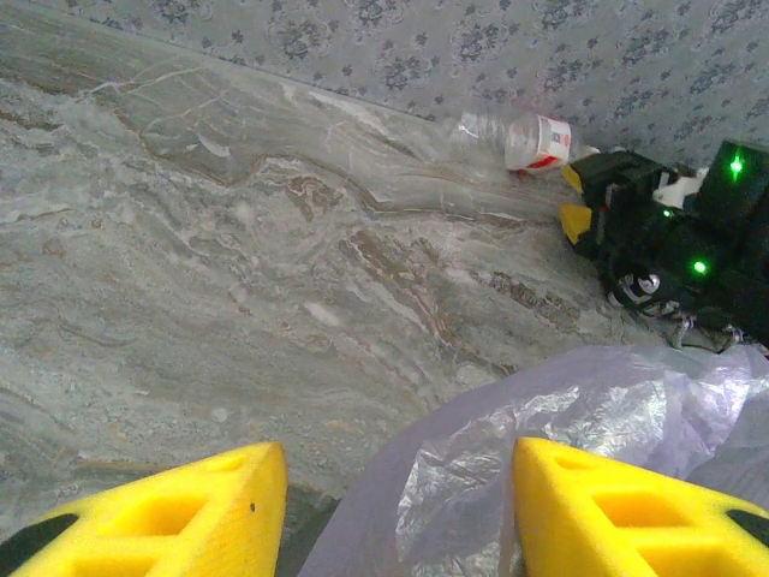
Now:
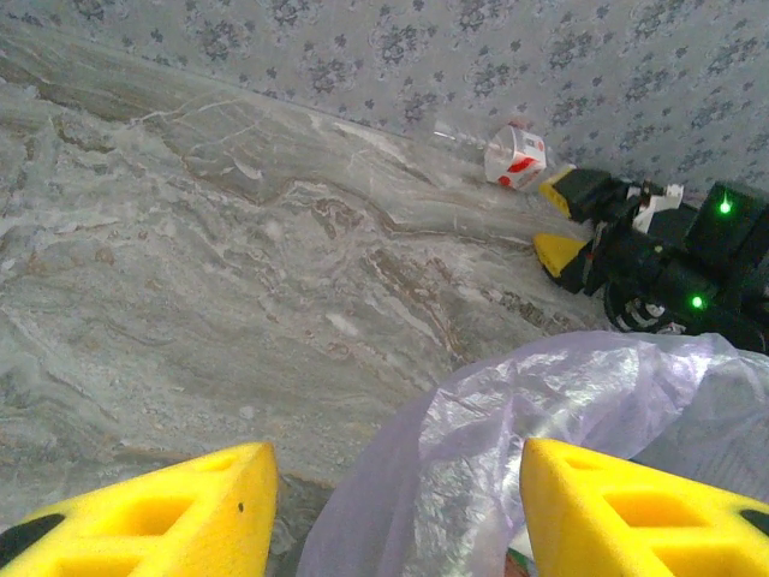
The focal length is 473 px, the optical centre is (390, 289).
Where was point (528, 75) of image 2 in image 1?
[518, 36]
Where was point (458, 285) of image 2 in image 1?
[445, 267]
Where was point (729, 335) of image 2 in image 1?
[733, 319]
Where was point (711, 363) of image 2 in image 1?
[750, 392]
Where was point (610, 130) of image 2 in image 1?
[605, 96]
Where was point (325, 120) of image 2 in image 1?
[298, 90]
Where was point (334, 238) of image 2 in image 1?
[311, 220]
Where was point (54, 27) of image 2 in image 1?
out of view
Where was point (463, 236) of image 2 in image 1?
[450, 213]
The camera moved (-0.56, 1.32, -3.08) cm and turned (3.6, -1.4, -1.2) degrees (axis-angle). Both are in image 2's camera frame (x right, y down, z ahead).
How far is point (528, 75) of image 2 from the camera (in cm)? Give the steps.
In image 1: (518, 36)
Lens distortion: small
Without the rotation = (518, 36) rotated by (-3.6, 1.4, 1.2) degrees = (531, 74)
Shift in x = 531 - 528 = 3 px, too small to triangulate
Depth: about 53.3 cm
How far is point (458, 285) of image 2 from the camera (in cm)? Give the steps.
In image 1: (445, 267)
Lens distortion: small
Without the rotation = (445, 267) rotated by (-3.6, 1.4, 1.2) degrees = (457, 298)
Shift in y = 298 - 285 = 13 px
Pixels from centre = 298 - 289 = 9 px
Depth = (focal length * move down - pixels from centre * move ahead) / shift = (473 * 1.32 - 9 * (-3.08)) / 13 = (624.36 - (-27.72)) / 13 = 652.08 / 13 = 50.2 cm
